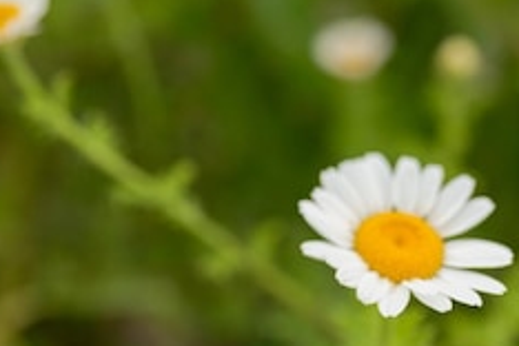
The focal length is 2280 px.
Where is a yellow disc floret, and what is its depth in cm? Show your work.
Position in the image: (400, 247)
Opposite edges: (355, 231), (444, 260)
Apparent size = √((444 - 355)² + (260 - 231)²) = 94 px
True size ≈ 1.1 cm
Distance = focal length · true size / apparent size = 2280 · 1.1 / 94 = 26.7 cm
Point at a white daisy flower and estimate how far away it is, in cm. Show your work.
Position in the image: (402, 233)
Opposite edges: (302, 200), (502, 285)
Apparent size = √((502 - 302)² + (285 - 200)²) = 217 px
True size ≈ 2.6 cm
Distance = focal length · true size / apparent size = 2280 · 2.6 / 217 = 27.3 cm
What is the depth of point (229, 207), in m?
0.425
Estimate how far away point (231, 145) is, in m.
0.425
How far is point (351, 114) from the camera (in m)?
0.391
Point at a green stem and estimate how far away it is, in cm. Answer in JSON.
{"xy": [156, 191], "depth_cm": 31.6}
